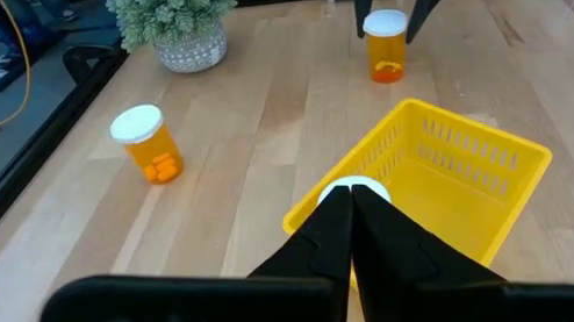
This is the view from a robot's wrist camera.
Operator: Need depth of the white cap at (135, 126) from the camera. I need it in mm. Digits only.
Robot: 321
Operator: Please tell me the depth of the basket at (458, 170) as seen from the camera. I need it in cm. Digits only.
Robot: 29.8
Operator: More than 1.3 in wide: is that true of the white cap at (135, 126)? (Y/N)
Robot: Y.
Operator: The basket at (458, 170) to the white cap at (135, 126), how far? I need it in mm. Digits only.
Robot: 270
